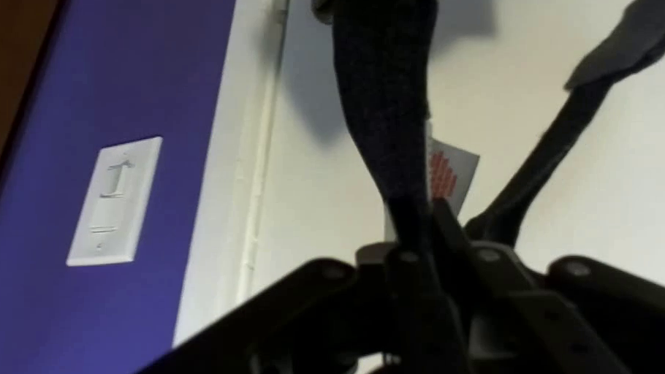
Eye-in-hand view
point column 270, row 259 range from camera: 410 mm
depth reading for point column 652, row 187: 345 mm
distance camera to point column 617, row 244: 346 mm
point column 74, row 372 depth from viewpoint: 446 mm
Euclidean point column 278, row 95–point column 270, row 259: 149 mm
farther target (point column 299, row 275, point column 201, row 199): point column 201, row 199
